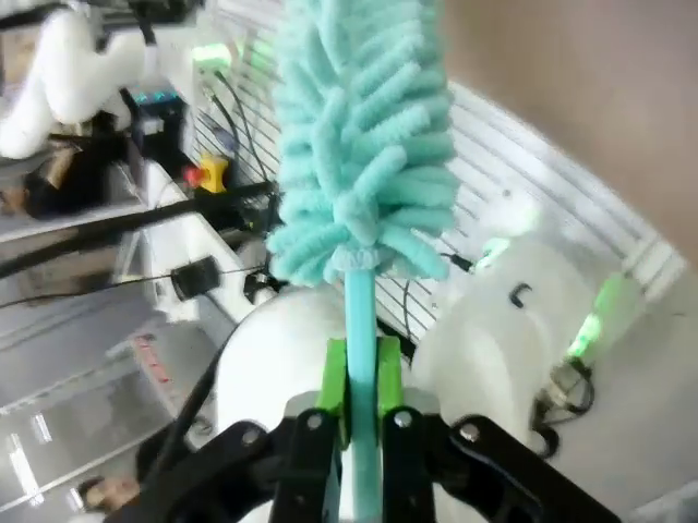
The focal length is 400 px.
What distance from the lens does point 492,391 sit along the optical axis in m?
0.260

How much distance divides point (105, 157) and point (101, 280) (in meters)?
1.535

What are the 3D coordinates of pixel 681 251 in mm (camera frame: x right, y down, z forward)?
(265, -15, 236)

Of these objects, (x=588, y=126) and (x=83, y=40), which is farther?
(x=83, y=40)

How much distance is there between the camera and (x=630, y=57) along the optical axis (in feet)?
0.700

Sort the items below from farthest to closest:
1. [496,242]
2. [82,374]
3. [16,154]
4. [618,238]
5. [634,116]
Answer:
[82,374] → [16,154] → [496,242] → [618,238] → [634,116]

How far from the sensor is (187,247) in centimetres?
92.5

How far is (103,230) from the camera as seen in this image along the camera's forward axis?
0.426 metres

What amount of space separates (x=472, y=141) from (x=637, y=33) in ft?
0.899

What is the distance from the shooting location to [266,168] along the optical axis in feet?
2.525

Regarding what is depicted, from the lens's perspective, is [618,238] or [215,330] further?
[215,330]

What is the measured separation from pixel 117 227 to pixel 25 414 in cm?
265.6

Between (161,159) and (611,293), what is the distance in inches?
86.19

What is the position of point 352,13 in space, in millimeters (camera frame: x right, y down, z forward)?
(1, -83, 109)

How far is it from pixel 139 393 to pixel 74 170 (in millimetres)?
1575

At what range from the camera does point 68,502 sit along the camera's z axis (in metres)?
1.680

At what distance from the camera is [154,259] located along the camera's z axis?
3.602 feet

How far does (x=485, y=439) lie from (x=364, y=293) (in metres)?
0.058

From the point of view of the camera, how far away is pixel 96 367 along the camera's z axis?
2425 mm

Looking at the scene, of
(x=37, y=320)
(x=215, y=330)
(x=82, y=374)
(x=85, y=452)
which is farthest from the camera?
(x=37, y=320)

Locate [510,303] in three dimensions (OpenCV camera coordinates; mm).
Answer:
(142, 29, 326)

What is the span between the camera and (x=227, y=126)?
2.657 ft

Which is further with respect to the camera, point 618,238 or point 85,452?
point 85,452
